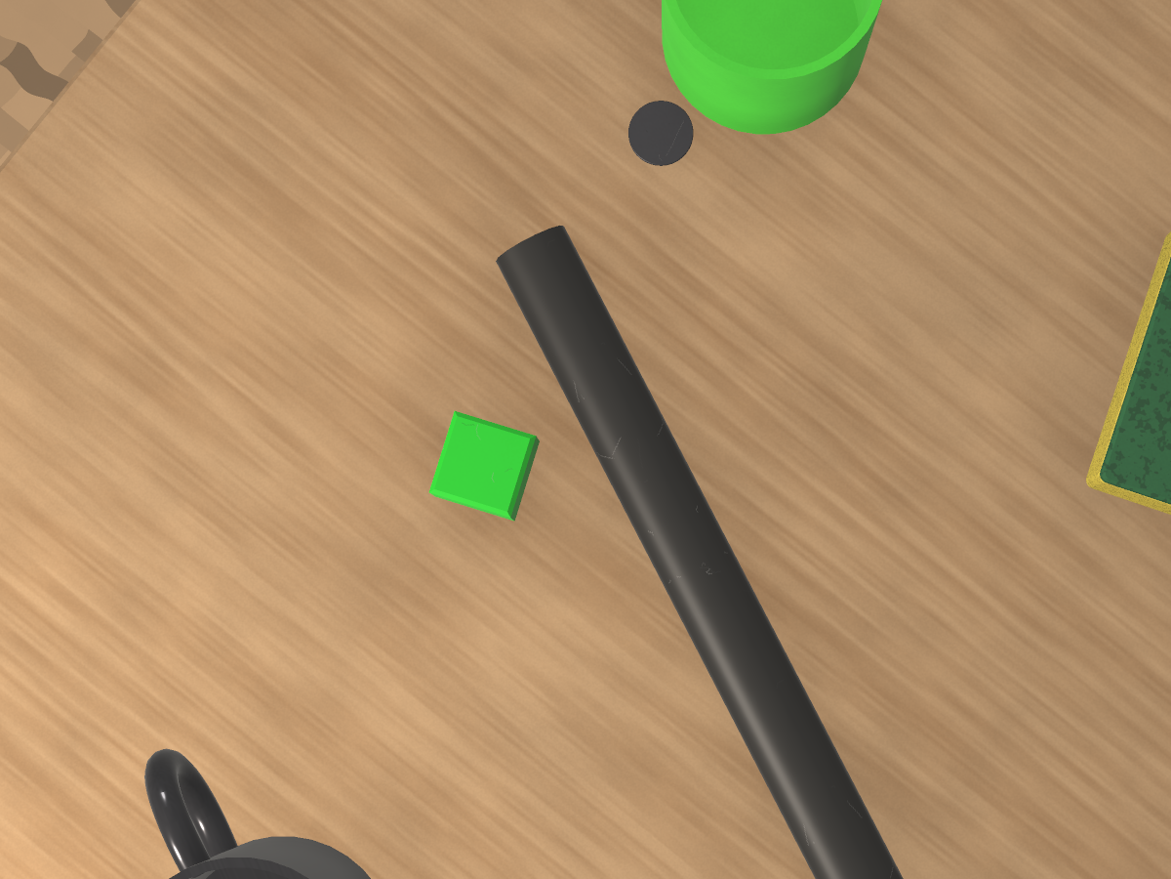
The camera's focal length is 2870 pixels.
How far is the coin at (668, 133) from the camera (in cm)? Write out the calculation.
Real span ~ 2.1 cm
Edges: (628, 133), (693, 133)
Span in the image = 693 - 628 = 65 px
Depth = focal length * real span / span in the image = 2870 * 2.1 / 65 = 92.7 cm
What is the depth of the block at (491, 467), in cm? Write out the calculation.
Real span ~ 2.9 cm
Edges: (441, 452), (527, 479)
Span in the image = sqrt((527 - 441)**2 + (479 - 452)**2) = 90 px
Depth = focal length * real span / span in the image = 2870 * 2.9 / 90 = 92.5 cm
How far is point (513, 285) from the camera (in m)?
0.928
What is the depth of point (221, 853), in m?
0.907
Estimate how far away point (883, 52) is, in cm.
94.9
